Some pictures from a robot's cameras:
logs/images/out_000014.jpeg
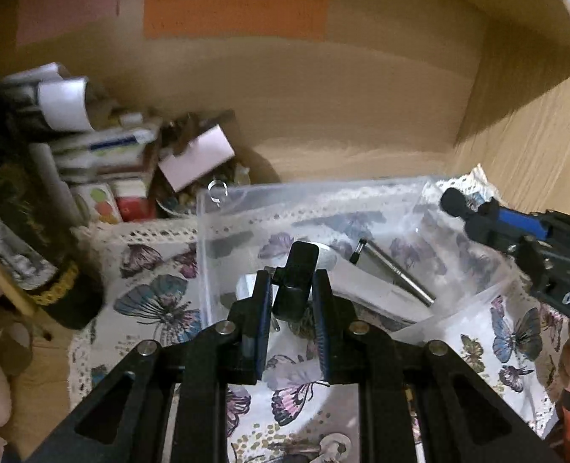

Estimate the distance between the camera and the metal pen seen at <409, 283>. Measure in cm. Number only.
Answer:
23.8
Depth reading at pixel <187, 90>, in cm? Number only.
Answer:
24.8
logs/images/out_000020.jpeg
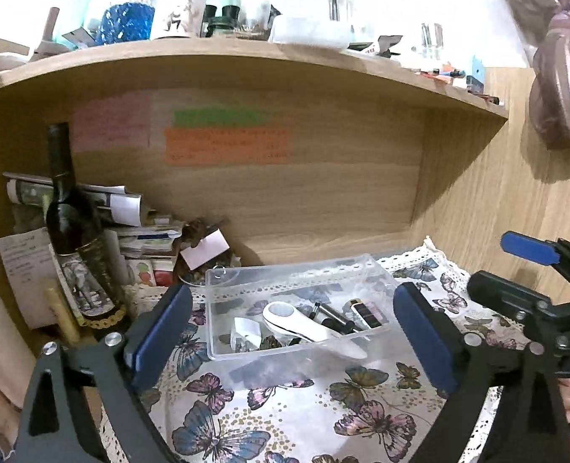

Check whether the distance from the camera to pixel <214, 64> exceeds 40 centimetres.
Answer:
No.
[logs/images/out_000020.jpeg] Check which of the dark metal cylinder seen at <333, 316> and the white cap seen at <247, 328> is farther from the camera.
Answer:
dark metal cylinder
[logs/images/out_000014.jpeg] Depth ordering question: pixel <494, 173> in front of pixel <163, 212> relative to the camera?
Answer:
No.
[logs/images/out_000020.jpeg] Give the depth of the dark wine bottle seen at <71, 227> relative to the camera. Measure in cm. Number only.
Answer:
20.8
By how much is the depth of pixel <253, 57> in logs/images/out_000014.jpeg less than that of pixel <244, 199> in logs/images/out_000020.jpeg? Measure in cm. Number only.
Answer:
20.6
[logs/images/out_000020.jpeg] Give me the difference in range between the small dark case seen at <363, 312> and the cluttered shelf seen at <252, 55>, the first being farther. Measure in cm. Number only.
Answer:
20.6
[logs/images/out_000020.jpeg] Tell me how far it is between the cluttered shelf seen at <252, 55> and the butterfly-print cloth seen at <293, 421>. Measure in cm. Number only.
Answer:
35.0
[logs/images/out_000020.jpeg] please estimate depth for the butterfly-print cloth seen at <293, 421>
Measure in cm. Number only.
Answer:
22.2
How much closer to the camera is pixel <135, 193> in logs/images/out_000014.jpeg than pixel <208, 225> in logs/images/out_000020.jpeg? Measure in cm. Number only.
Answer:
20.2
